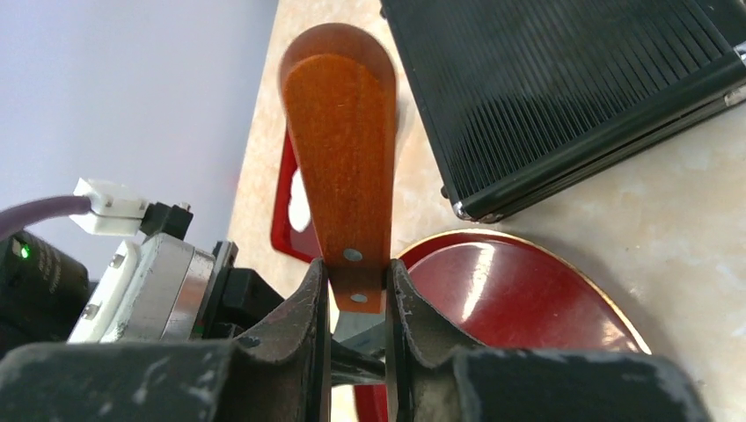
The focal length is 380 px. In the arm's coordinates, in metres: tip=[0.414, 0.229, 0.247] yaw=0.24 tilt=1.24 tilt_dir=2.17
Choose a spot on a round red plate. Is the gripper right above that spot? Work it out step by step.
Round red plate: pixel (506, 289)
Spot straight below the gripper: (563, 282)
Gap right in the image ≈ -0.050 m
Gap up in the image ≈ -0.005 m
Image right, in the arm's axes = (cos(yaw), sin(yaw)) = (cos(0.24), sin(0.24)) = (0.971, 0.238)
Image up, in the arm's axes = (-sin(yaw), cos(yaw)) = (-0.238, 0.971)
Move = gap right * image right + gap up * image up = -0.050 * (0.971, 0.238) + (-0.005) * (-0.238, 0.971) = (-0.047, -0.017) m
New position = tip + move = (0.414, 0.229) + (-0.047, -0.017) = (0.367, 0.212) m
Length of the move = sqrt((-0.047)^2 + (-0.017)^2) = 0.050 m
Lined up (within 0.02 m)? 0.050 >= 0.02, so no
